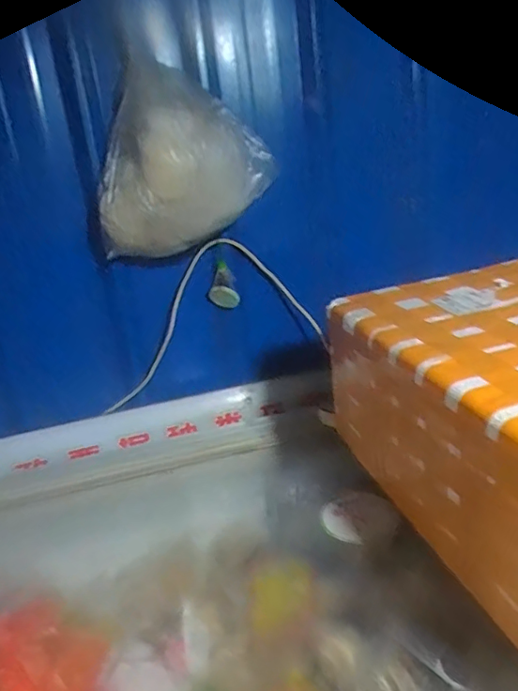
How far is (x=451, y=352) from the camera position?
651 mm

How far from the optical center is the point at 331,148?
1201mm

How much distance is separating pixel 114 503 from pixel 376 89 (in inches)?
39.34

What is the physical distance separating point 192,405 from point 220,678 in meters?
0.524

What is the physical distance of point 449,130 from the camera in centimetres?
121.1

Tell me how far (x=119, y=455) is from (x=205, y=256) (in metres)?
0.429

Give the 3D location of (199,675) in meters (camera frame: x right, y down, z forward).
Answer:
(-0.085, 0.471, 0.782)

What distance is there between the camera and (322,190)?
1.254 metres

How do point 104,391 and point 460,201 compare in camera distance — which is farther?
point 104,391

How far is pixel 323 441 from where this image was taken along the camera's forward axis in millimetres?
1090

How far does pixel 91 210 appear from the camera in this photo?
3.500 ft

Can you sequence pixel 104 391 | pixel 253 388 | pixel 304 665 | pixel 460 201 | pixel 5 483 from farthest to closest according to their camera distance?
pixel 104 391 > pixel 460 201 > pixel 253 388 > pixel 5 483 > pixel 304 665

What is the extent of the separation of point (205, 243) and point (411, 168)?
1.767ft

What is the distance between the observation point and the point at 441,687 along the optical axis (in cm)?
63.5

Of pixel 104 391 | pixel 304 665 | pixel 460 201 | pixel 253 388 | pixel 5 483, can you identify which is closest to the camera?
pixel 304 665

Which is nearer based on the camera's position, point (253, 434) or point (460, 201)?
point (253, 434)

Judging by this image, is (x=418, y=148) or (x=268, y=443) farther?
(x=418, y=148)

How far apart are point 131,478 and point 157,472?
50mm

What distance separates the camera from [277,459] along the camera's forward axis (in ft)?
3.624

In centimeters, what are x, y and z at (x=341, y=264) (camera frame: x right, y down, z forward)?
(20.3, -20.0, 135.2)

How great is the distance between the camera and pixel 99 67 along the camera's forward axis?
3.380 feet

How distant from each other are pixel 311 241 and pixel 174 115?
52.5 centimetres

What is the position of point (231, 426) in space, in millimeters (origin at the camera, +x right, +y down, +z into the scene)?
(-61, 178, 1198)
